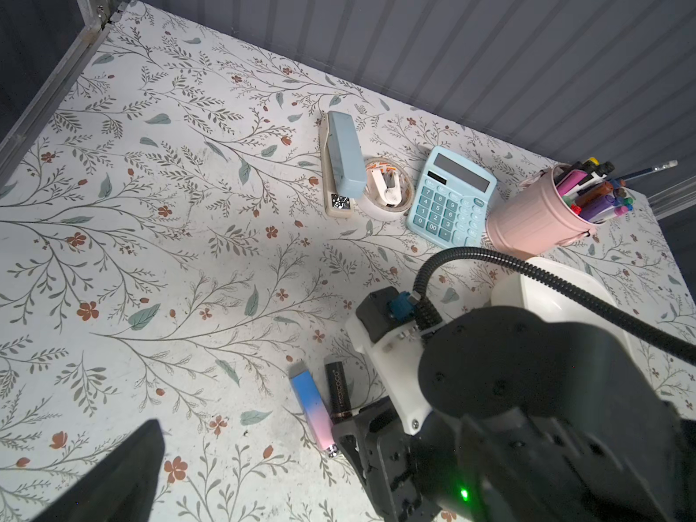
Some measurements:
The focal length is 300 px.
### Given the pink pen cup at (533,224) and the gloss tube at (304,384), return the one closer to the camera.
the gloss tube

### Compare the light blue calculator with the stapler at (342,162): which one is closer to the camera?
the stapler

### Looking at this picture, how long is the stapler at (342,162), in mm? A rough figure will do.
about 140 mm

